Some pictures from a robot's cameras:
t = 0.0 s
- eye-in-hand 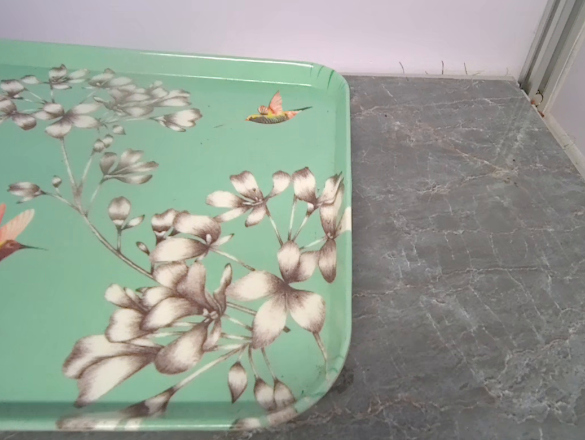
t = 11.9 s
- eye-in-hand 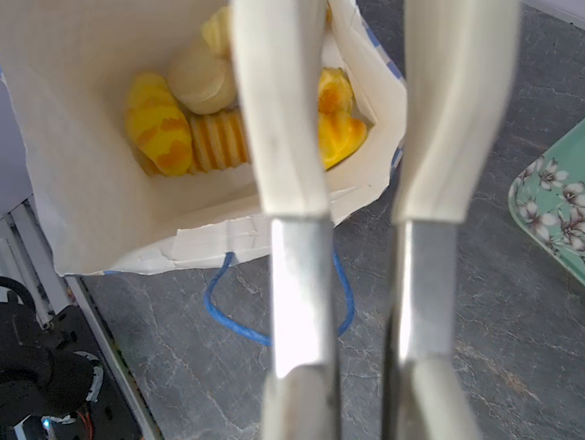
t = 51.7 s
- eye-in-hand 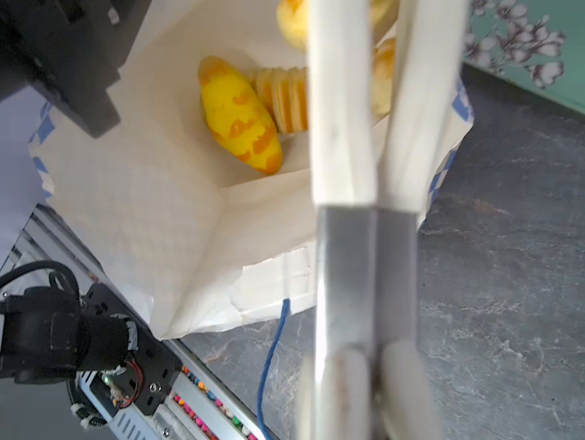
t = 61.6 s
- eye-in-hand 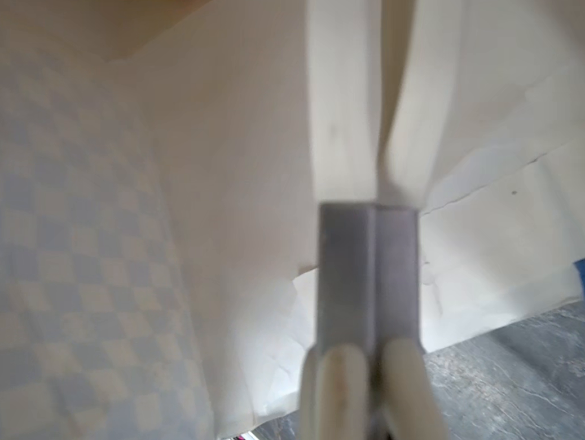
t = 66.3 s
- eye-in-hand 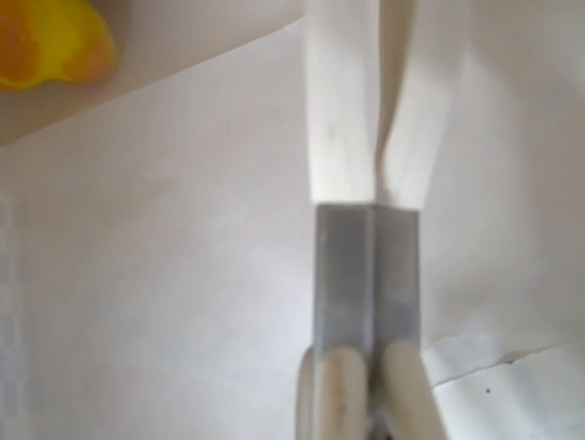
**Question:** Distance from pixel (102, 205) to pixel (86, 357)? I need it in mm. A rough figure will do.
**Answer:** 80 mm

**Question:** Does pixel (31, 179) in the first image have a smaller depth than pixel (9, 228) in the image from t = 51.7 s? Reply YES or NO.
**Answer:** YES

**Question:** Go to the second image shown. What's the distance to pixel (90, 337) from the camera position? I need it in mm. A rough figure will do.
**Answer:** 506 mm

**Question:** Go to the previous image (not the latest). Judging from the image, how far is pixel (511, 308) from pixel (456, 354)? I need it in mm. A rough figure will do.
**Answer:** 40 mm

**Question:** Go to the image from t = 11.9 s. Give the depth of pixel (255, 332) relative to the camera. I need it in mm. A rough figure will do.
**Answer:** 430 mm

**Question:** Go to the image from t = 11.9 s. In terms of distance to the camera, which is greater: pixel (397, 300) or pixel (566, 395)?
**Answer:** pixel (566, 395)

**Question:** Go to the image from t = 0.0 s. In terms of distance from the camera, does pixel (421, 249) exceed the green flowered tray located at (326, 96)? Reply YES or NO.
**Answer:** NO

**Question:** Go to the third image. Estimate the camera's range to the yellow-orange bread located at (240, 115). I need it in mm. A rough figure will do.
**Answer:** 398 mm

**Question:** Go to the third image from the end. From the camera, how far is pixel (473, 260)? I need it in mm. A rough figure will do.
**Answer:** 338 mm

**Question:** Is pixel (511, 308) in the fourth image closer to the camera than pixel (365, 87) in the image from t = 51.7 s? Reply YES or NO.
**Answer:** NO

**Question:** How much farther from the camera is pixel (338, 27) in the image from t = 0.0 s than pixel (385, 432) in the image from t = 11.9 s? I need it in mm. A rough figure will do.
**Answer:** 339 mm

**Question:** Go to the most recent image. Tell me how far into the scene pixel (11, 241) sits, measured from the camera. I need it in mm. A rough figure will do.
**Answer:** 241 mm

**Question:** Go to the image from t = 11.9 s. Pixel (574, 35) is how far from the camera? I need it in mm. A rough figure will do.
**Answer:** 473 mm

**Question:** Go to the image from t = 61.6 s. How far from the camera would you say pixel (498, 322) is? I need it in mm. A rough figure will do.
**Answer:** 186 mm

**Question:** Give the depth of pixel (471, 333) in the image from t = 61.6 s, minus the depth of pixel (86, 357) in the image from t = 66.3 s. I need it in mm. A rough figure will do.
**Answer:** -36 mm

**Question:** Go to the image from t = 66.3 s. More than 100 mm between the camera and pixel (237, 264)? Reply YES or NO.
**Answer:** YES

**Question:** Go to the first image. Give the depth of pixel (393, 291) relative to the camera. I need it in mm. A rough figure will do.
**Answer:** 219 mm

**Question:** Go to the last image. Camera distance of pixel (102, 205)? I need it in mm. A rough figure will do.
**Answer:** 218 mm

